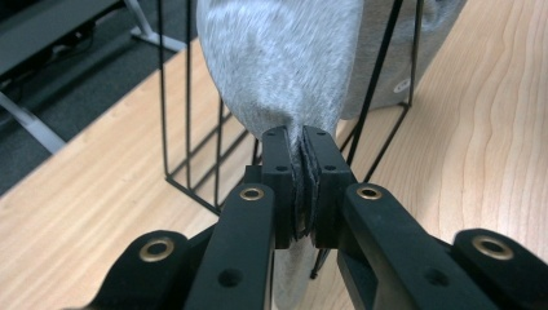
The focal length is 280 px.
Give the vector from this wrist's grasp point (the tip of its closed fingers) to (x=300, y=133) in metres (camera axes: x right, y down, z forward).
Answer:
(0.001, -0.011, 0.004)

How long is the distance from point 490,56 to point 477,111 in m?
0.09

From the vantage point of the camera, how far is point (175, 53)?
4.953 feet

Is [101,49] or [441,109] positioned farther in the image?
[101,49]

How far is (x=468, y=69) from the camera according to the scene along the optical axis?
303 millimetres

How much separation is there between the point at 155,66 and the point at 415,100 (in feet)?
4.84

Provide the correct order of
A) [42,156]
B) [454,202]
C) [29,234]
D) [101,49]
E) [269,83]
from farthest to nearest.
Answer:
[101,49] → [42,156] → [29,234] → [454,202] → [269,83]

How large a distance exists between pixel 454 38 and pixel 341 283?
319 millimetres

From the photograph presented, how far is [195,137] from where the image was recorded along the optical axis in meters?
0.30

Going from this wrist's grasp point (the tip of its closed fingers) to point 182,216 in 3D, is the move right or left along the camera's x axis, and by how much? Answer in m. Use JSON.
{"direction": "left", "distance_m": 0.089}

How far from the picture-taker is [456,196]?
0.732 feet

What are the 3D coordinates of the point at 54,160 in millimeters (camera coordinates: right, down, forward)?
(-240, 6, 305)

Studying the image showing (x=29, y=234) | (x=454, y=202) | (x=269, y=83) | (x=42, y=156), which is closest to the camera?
(x=269, y=83)

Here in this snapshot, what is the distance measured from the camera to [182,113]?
1.060 ft

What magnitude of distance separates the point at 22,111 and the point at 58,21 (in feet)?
1.42

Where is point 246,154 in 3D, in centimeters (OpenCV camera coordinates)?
(-2.7, -0.1, 27.6)

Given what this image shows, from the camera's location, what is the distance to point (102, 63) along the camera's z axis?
1.55 meters

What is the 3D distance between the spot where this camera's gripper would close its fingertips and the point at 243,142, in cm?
17.8

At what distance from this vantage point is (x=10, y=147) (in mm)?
1250

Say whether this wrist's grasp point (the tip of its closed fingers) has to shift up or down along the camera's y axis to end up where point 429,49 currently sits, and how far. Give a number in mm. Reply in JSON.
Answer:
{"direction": "up", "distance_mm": 85}

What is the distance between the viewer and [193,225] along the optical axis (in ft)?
0.78

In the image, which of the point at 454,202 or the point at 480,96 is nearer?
the point at 454,202

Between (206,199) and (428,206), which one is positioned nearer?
(428,206)

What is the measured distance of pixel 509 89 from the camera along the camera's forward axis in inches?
11.03

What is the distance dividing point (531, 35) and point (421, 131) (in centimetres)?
20.4

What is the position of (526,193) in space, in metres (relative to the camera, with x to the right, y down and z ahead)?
(0.197, 0.030, 0.217)

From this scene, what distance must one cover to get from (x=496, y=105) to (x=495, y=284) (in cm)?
29.1
